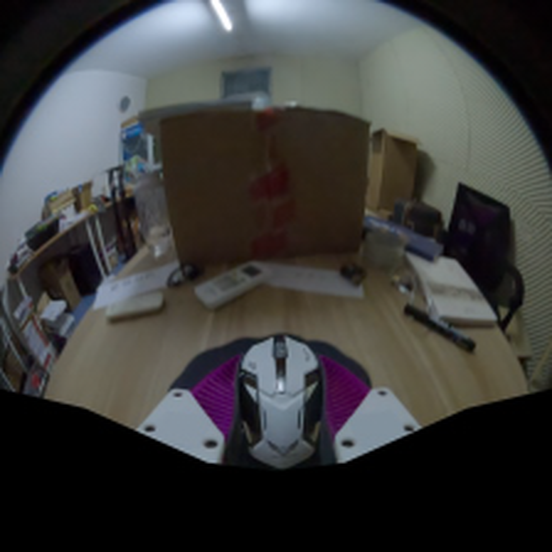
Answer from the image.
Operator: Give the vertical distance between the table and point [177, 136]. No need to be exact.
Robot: ~27 cm
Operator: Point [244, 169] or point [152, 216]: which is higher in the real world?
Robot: point [244, 169]
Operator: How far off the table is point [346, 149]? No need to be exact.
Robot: ~23 cm
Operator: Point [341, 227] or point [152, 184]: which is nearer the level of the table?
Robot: point [341, 227]
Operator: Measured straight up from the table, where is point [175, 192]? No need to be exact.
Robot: ~16 cm
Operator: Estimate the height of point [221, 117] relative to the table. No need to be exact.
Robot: ~29 cm
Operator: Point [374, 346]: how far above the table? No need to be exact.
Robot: ~0 cm
